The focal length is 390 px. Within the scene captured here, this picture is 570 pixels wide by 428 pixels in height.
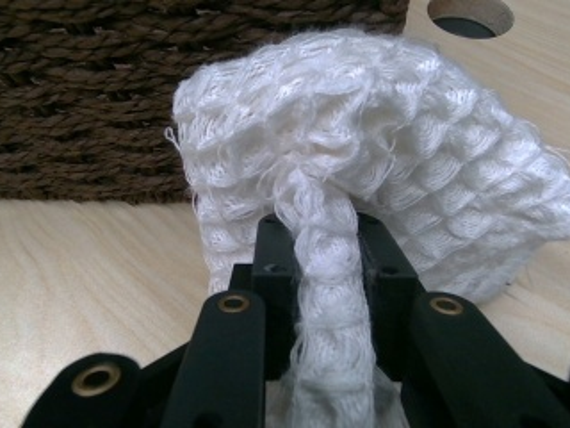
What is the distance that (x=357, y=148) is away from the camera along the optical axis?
8.2 centimetres

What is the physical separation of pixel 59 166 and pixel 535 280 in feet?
0.607

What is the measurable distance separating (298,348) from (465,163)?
58 millimetres

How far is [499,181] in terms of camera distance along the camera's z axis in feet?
0.312

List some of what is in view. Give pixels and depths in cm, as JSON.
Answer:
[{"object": "cloth", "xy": [401, 134], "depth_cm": 8.6}, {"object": "basket", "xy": [36, 98], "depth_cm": 11.6}]

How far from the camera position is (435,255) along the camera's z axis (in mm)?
110

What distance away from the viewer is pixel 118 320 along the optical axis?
5.58 inches

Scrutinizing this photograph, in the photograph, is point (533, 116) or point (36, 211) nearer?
point (36, 211)

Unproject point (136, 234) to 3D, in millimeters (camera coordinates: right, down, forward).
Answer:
(-62, 8, 160)

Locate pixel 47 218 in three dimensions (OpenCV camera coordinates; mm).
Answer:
(-102, 2, 164)

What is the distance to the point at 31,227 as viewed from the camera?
0.532 feet

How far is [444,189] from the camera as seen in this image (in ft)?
0.315

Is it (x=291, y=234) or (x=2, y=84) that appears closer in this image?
(x=291, y=234)

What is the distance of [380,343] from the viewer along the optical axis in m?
0.077

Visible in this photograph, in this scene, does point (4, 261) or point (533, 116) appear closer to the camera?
point (4, 261)

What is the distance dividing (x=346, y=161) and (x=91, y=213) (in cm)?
12.7

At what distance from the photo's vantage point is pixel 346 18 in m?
0.091

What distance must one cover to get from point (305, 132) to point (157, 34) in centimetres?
4.8
